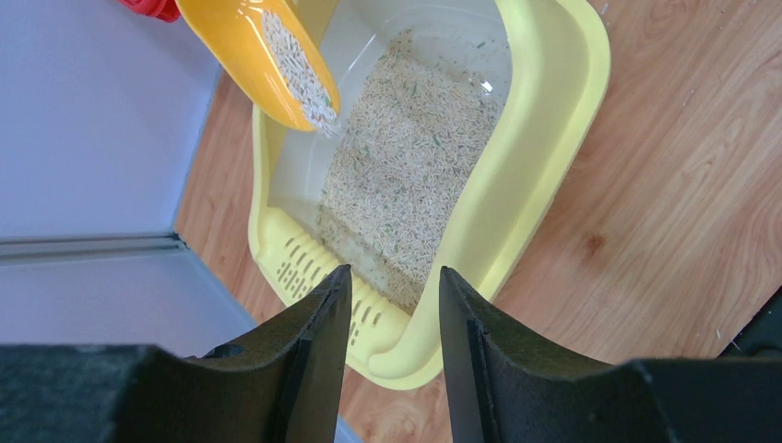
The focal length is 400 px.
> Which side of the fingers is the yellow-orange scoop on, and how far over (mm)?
108 mm to the left
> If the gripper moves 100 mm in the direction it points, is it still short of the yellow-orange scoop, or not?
yes
